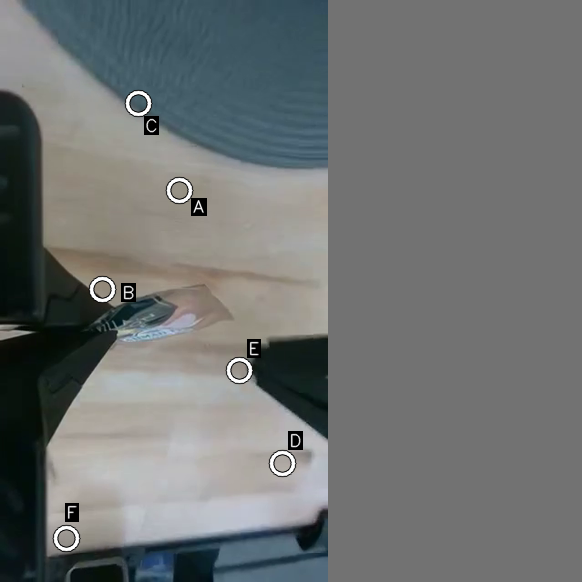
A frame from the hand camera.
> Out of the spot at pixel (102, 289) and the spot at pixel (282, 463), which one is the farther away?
The spot at pixel (282, 463)
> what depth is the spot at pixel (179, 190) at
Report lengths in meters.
0.149m
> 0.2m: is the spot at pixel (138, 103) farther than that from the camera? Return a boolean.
False
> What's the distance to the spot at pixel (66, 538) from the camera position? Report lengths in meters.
0.215m
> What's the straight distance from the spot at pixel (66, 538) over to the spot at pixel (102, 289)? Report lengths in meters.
0.196m
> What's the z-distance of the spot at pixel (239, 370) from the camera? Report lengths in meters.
0.196m
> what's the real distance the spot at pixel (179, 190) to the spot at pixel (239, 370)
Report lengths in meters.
0.121m
